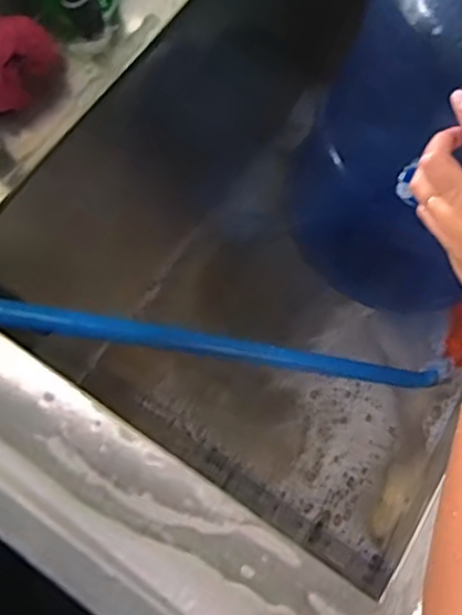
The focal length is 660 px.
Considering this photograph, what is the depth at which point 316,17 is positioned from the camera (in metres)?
0.752

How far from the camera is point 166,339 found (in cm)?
62.7

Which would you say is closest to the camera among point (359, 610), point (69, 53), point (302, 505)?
point (359, 610)

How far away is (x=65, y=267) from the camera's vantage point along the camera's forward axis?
0.877 m

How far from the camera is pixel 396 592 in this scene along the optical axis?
18.39 inches

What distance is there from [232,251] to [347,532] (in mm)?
367

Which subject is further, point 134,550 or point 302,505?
point 302,505

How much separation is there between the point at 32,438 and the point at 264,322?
0.367 m

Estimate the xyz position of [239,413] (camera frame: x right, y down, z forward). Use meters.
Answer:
(0.018, 0.120, 0.855)

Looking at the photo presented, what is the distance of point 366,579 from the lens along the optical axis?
0.744 metres

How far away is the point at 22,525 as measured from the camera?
517 mm

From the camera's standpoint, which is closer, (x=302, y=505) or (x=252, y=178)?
(x=302, y=505)

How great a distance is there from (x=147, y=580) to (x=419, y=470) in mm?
400

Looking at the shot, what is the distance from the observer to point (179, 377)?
878 mm

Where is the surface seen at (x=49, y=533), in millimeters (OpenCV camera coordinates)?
(-112, 142, 513)

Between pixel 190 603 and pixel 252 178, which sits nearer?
pixel 190 603

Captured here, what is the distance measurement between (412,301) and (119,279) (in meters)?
0.410

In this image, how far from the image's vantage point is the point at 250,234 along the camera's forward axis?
972 mm

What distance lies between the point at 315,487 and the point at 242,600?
330 millimetres

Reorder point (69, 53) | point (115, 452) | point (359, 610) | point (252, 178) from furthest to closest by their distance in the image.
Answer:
1. point (252, 178)
2. point (69, 53)
3. point (115, 452)
4. point (359, 610)

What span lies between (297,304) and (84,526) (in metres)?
0.427

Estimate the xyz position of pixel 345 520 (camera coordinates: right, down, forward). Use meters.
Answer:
(0.134, 0.229, 0.786)

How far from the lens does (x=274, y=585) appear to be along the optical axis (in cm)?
47.8
